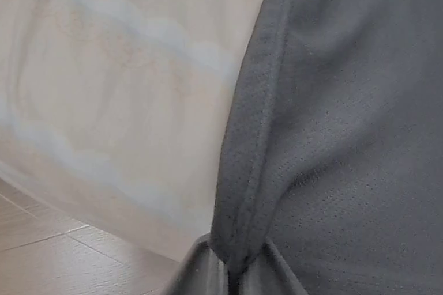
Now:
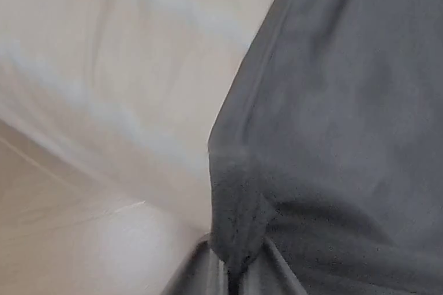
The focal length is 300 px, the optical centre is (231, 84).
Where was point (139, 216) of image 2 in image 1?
[92, 237]
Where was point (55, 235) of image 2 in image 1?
[3, 258]
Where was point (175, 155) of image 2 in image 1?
[109, 184]
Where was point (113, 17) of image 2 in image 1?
[43, 27]
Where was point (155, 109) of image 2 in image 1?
[86, 131]
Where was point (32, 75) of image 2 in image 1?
out of view
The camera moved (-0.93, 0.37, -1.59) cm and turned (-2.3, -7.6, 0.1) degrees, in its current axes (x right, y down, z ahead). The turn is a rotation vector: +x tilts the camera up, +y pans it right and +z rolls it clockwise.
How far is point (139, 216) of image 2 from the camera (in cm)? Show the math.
In image 1: (92, 237)
Lens distortion: too large to triangulate
Depth ≈ 51.6 cm
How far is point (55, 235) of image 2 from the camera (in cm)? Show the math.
In image 1: (3, 258)
Lens distortion: too large to triangulate
Depth ≈ 45.5 cm
